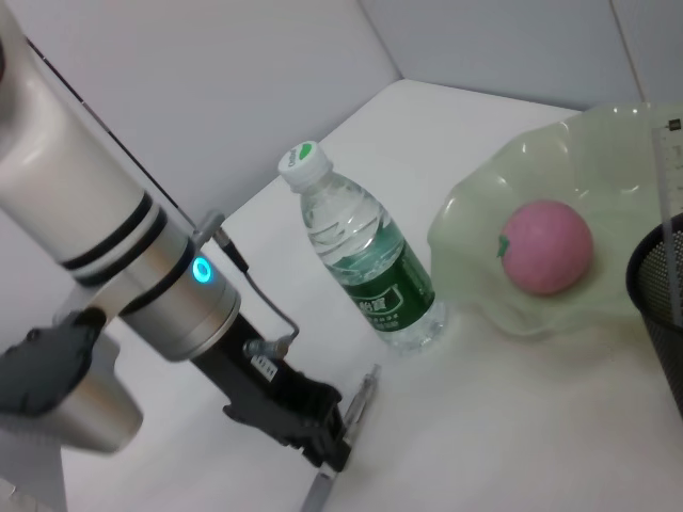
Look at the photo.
**Question:** Depth to the spot at pixel (450,235), please.
**Answer:** 50 centimetres

**Question:** Is a bottle visible?
**Answer:** yes

**Question:** how far away is the spot at pixel (523,356) from the camera in this shot
**Answer:** 44 centimetres

